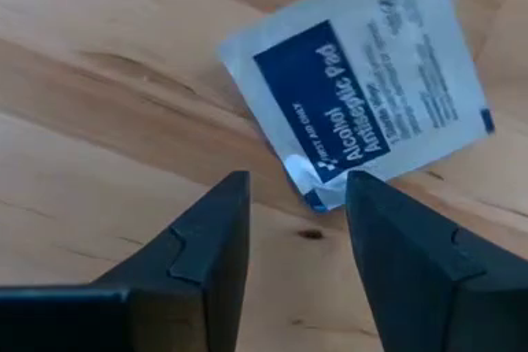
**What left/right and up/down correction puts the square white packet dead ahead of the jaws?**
Roughly 14 millimeters right and 28 millimeters up.

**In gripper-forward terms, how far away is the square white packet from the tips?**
8 millimeters or so.

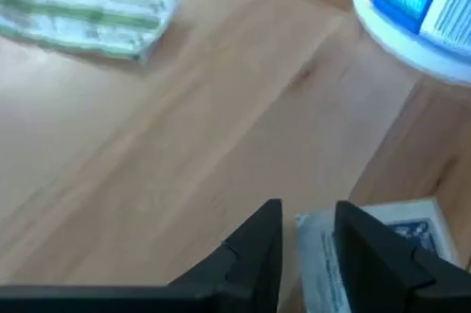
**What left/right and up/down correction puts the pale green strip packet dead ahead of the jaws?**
Roughly 109 millimeters left and 65 millimeters up.

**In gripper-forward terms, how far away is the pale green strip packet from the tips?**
79 millimeters or so.

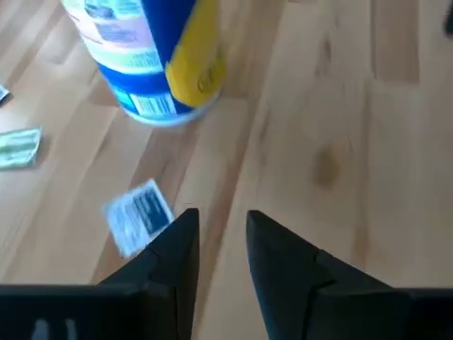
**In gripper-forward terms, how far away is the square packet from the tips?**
130 millimeters or so.

